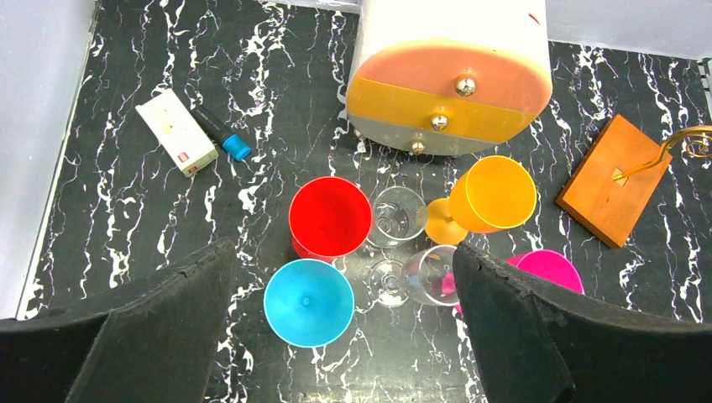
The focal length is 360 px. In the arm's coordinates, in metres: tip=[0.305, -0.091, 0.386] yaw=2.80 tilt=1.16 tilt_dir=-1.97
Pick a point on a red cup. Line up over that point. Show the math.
Red cup: at (330, 209)
Spot straight below the gripper: (311, 285)
Gap right in the image ~ 0.019 m
Gap up in the image ~ 0.089 m
Image right, in the arm's axes = (cos(yaw), sin(yaw)) = (cos(2.80), sin(2.80)) = (-0.942, 0.335)
Image up, in the arm's axes = (-sin(yaw), cos(yaw)) = (-0.335, -0.942)
Move = gap right * image right + gap up * image up = 0.019 * (-0.942, 0.335) + 0.089 * (-0.335, -0.942) = (-0.048, -0.077) m
New position = tip + move = (0.305, -0.091) + (-0.048, -0.077) = (0.257, -0.168) m
Length of the move = sqrt((-0.048)**2 + (-0.077)**2) = 0.091 m
Lined up to begin with (within 0.02 m)? 0.091 >= 0.02, so no
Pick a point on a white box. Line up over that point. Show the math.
White box: at (184, 140)
Spot straight below the gripper: (311, 285)
Gap right in the image ~ -0.177 m
Gap up in the image ~ 0.195 m
Image right, in the arm's axes = (cos(yaw), sin(yaw)) = (cos(2.80), sin(2.80)) = (-0.942, 0.335)
Image up, in the arm's axes = (-sin(yaw), cos(yaw)) = (-0.335, -0.942)
Move = gap right * image right + gap up * image up = -0.177 * (-0.942, 0.335) + 0.195 * (-0.335, -0.942) = (0.101, -0.243) m
New position = tip + move = (0.305, -0.091) + (0.101, -0.243) = (0.406, -0.334) m
Length of the move = sqrt(0.101**2 + (-0.243)**2) = 0.263 m
Lined up to begin with (within 0.02 m)? 0.263 >= 0.02, so no
